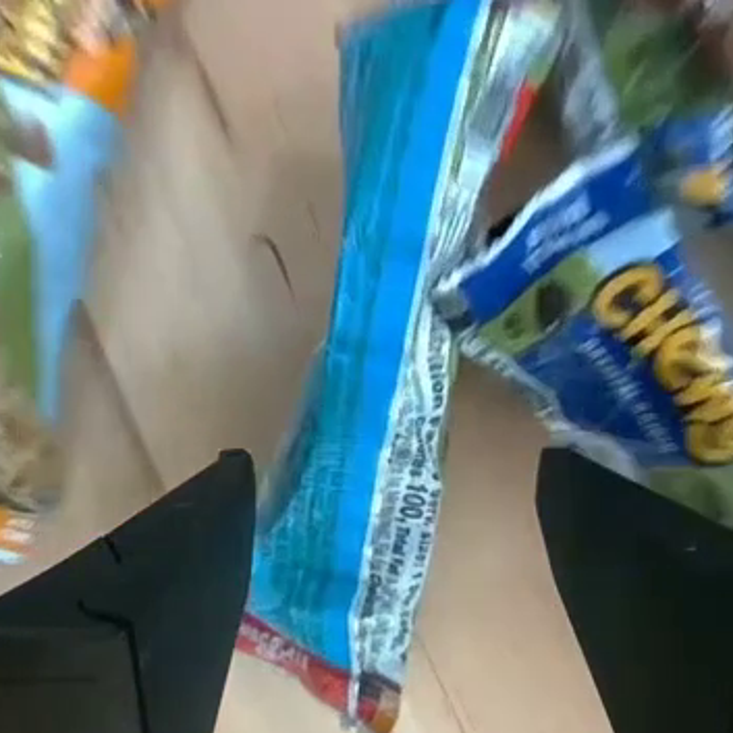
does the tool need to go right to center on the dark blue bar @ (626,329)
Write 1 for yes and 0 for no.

1

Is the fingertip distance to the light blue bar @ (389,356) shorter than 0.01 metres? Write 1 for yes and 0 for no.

0

